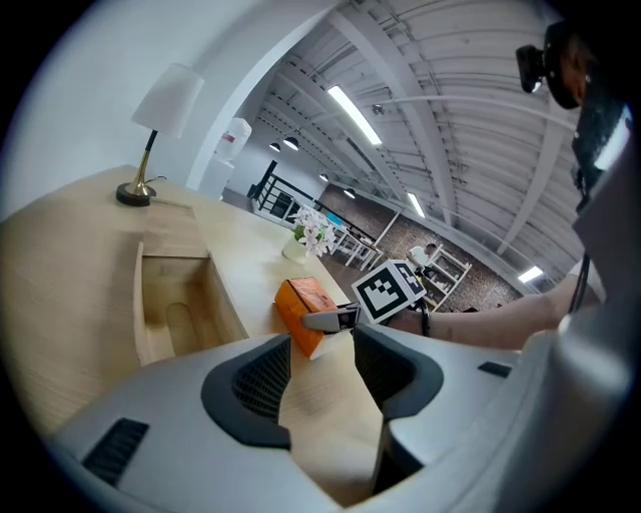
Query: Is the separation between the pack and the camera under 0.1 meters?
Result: No
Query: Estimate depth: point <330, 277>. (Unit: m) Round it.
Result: ~0.7 meters
